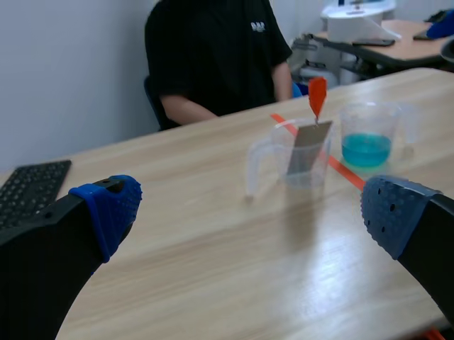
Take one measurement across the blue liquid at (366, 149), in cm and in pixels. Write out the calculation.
Physical size ~ 5.5 cm
Opposite edges: (366, 134), (366, 166)
Apparent size = 166 - 134 = 32 px
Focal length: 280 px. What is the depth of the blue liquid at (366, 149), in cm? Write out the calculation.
Distance from the camera = focal length * physical size / apparent size = 280 * 5.5 / 32 = 48.1 cm
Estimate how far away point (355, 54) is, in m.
1.21
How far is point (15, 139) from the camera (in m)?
0.66
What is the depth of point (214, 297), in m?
0.31
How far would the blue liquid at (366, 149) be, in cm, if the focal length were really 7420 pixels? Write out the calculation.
Distance from the camera = focal length * physical size / apparent size = 7420 * 5.5 / 32 = 1275.3 cm
